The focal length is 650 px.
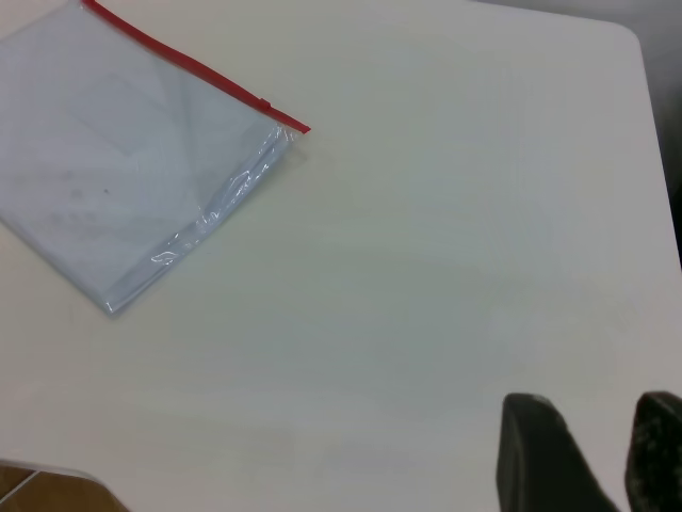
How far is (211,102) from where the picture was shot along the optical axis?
0.61 metres

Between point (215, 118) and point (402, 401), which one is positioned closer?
point (402, 401)

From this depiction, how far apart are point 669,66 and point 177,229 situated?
59.6 cm

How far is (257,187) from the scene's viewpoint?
0.57m

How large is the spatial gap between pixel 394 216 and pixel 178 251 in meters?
0.18

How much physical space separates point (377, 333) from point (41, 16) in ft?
1.56

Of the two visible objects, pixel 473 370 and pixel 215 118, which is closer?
pixel 473 370

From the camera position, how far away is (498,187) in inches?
23.01

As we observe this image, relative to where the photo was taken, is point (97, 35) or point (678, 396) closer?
point (678, 396)

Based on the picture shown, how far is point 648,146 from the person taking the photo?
2.035ft

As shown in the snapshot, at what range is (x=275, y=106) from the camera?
2.029ft

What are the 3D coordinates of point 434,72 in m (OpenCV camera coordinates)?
(0.099, -0.190, 0.654)

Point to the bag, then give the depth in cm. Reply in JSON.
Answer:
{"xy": [140, 170], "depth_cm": 57.1}

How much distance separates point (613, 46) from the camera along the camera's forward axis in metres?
0.69

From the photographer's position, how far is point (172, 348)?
0.49 metres

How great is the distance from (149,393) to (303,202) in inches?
8.02

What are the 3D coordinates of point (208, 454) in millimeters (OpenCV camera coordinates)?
(-88, 134, 452)

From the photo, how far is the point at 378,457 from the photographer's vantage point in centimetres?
45.7
